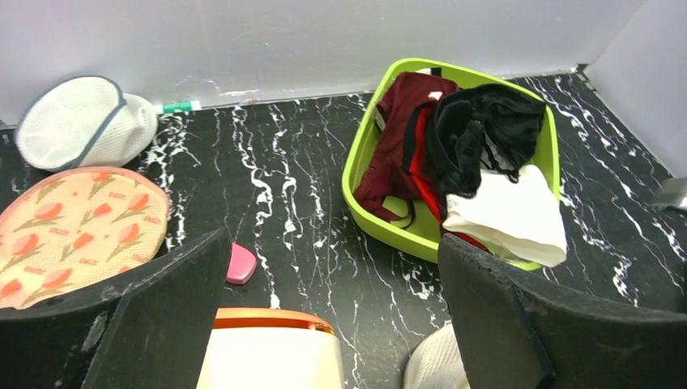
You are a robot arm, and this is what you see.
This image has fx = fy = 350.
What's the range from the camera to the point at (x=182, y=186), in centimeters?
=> I'd say 50.5 centimeters.
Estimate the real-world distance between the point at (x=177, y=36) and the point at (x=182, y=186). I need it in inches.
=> The distance is about 8.9 inches.
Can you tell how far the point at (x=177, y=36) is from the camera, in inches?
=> Roughly 20.4 inches.
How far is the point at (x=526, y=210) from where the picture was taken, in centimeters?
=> Approximately 43.3 centimeters.
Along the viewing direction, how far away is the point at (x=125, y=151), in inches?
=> Depth: 18.6 inches.
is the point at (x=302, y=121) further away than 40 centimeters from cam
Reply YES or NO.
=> YES
